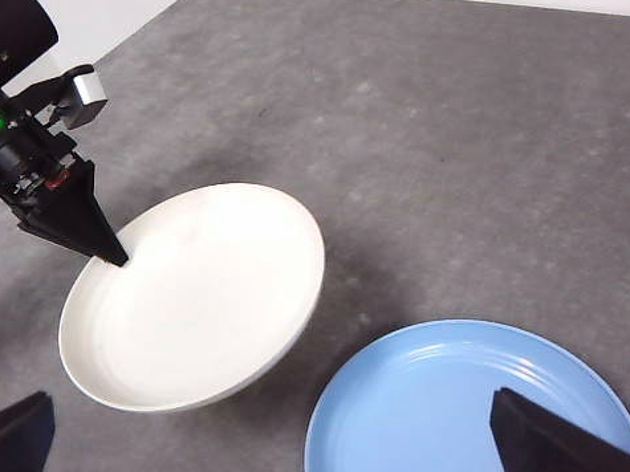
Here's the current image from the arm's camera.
Query: Tell me how wide the white plate is. Roughly is fine.
Result: about 19 cm
